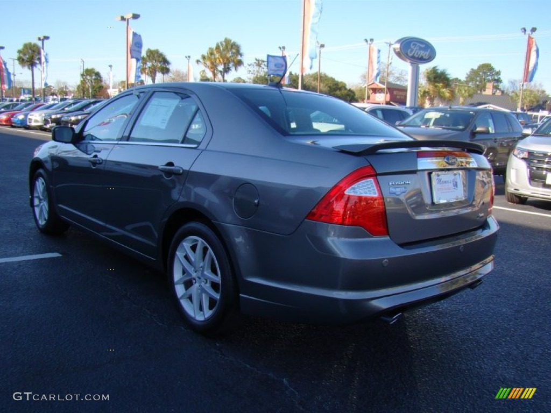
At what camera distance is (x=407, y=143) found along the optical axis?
8.69ft

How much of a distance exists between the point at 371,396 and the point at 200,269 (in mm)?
1243

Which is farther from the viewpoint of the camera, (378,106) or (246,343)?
(378,106)

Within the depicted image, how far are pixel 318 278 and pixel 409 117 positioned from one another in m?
9.71

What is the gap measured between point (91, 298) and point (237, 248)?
153 cm

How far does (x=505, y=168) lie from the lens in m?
11.0

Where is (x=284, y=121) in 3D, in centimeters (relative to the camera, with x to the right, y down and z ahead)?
(6, -54, 309)

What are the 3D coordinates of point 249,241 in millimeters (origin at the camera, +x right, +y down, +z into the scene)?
(-138, 191, 2660)

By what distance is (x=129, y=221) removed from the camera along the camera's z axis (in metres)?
3.68

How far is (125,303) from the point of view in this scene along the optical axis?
3.57 metres

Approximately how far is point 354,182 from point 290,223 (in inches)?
15.2

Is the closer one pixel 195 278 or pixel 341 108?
pixel 195 278

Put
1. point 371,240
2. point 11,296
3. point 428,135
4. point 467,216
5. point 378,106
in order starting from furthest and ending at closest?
point 378,106 → point 428,135 → point 11,296 → point 467,216 → point 371,240

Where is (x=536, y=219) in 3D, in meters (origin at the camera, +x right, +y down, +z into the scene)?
(3.80, 0.19, 7.14)

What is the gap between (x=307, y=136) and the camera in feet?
9.61

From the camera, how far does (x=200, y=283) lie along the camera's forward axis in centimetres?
307

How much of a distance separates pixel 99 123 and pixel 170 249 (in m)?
1.76

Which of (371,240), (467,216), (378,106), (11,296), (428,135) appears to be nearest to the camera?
(371,240)

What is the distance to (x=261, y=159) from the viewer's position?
8.96 feet

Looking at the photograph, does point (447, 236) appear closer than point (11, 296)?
Yes

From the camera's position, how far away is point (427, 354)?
2982 millimetres

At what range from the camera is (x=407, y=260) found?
2508 millimetres

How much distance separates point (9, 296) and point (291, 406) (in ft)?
7.83
